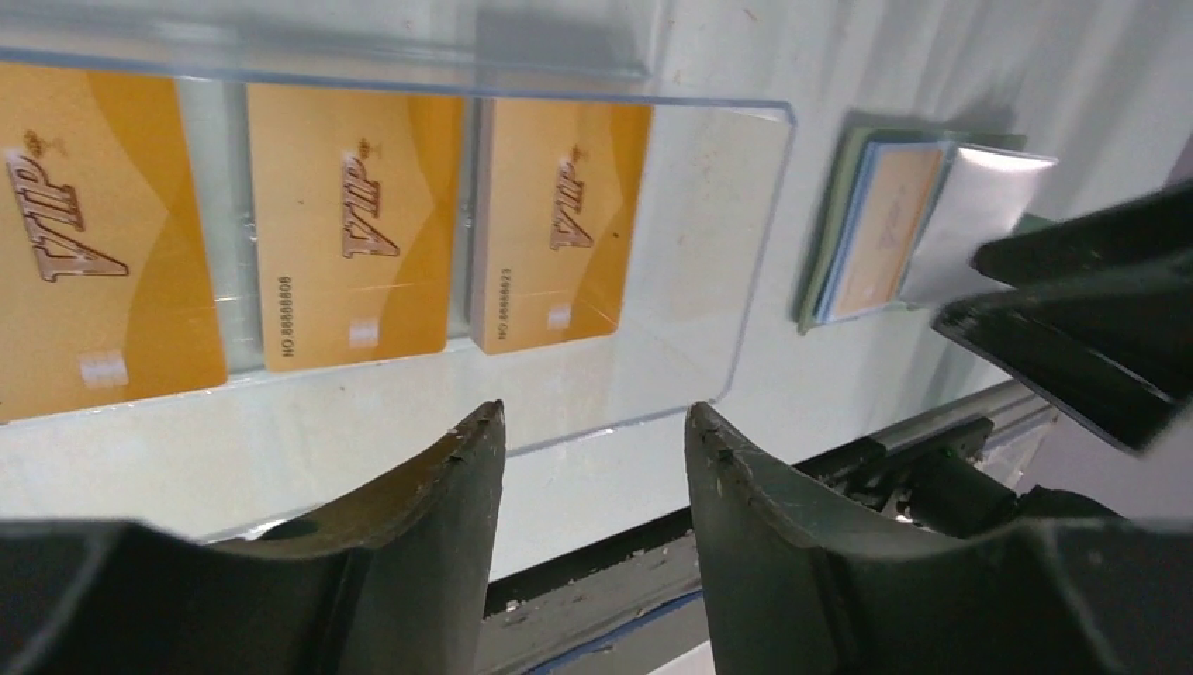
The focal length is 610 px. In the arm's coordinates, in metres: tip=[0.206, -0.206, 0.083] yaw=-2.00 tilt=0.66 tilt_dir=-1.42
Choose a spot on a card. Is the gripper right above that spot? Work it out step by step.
Card: pixel (110, 331)
Spot straight below the gripper: (490, 316)
Gap right in the image ≈ -0.095 m
Gap up in the image ≈ 0.019 m (measured parallel to the ground, though from here the point appears below the landing spot)
Image right, in the arm's axes = (cos(yaw), sin(yaw)) = (cos(-2.00), sin(-2.00)) = (-0.416, -0.909)
Image up, in the arm's axes = (-sin(yaw), cos(yaw)) = (0.909, -0.416)
Move = gap right * image right + gap up * image up = -0.095 * (-0.416, -0.909) + 0.019 * (0.909, -0.416) = (0.057, 0.078) m
Goal = tip + move = (0.206, -0.206) + (0.057, 0.078) = (0.263, -0.128) m
Length of the move = sqrt(0.057^2 + 0.078^2) = 0.097 m
Lined up (within 0.02 m)? 0.097 >= 0.02, so no
